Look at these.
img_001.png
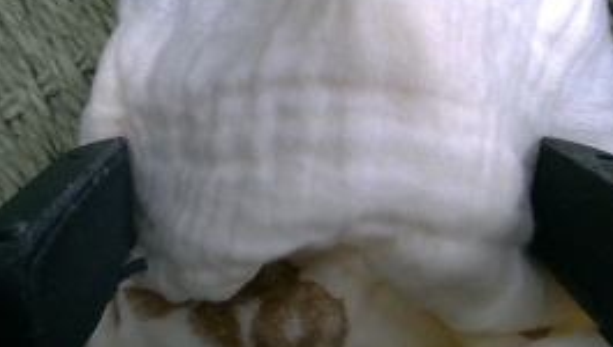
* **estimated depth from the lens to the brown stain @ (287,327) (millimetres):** 89
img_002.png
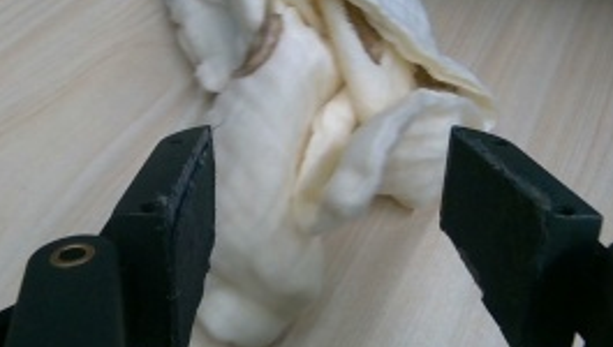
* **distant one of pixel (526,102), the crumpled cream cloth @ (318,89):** pixel (526,102)
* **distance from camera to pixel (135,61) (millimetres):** 187
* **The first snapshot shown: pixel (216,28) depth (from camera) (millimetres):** 89
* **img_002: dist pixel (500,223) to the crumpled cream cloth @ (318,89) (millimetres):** 77
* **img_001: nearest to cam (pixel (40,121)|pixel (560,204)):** pixel (560,204)
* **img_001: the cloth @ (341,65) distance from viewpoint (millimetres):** 81
